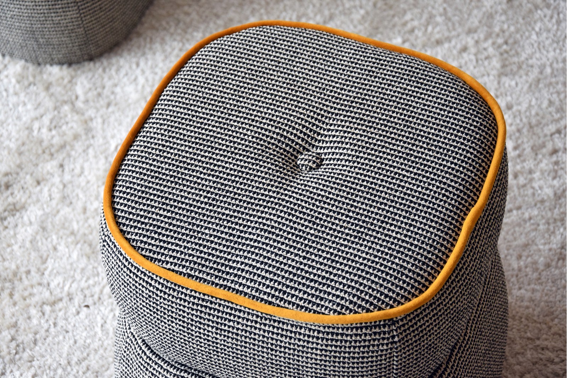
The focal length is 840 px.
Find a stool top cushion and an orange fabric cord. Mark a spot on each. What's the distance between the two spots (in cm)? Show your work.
Stool top cushion: at (288, 210), depth ≈ 83.1 cm
Orange fabric cord: at (292, 312), depth ≈ 76.8 cm
Gap in the image plane ≈ 9.2 cm
Depth gap = 83.1 - 76.8 = 6.3 cm
Distance = √(gap in the image plane² + depth gap²) = √(9.2² + 6.3²) = 11.2 cm
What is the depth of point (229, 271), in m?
0.802
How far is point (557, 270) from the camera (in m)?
1.125
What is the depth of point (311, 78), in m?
0.940
